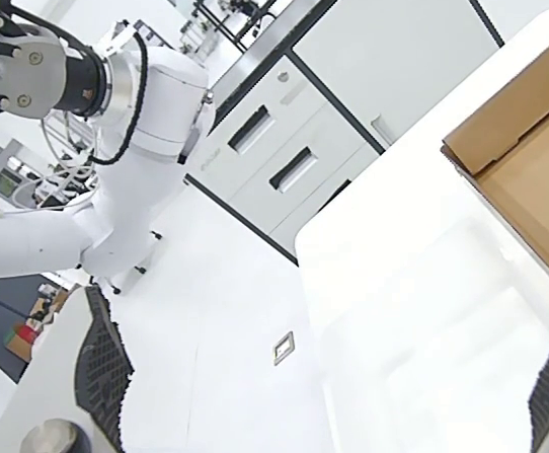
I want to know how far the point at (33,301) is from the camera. 442.3 cm
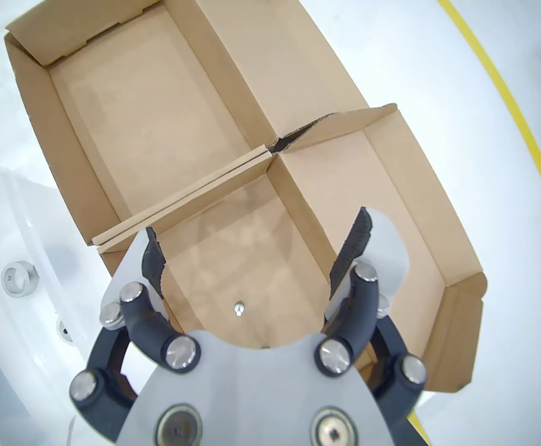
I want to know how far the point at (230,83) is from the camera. 24.7 cm
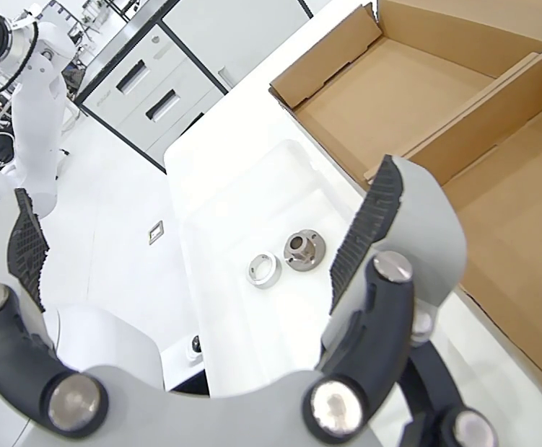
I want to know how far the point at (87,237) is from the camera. 260.1 cm
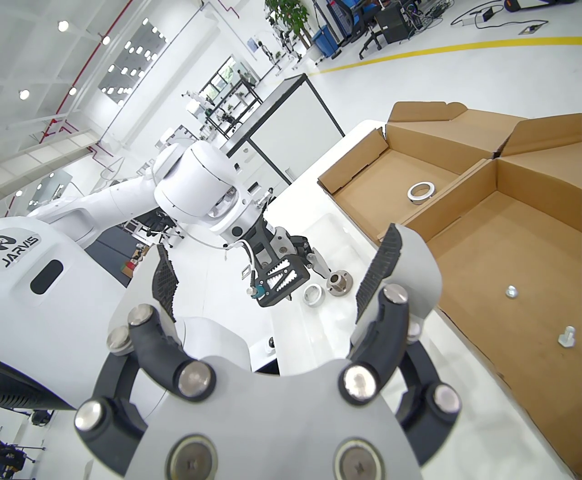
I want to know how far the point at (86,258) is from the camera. 40.6 cm
